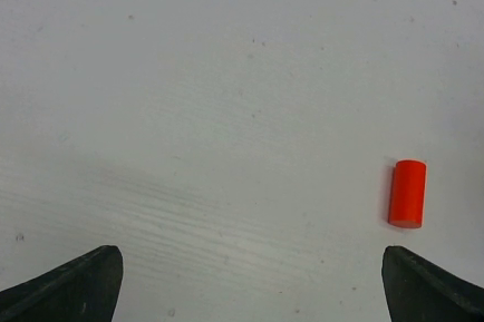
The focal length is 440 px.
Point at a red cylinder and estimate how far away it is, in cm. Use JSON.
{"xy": [409, 174], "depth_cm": 33.8}
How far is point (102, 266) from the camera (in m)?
0.13
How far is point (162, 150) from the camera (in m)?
0.27
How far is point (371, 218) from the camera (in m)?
0.34
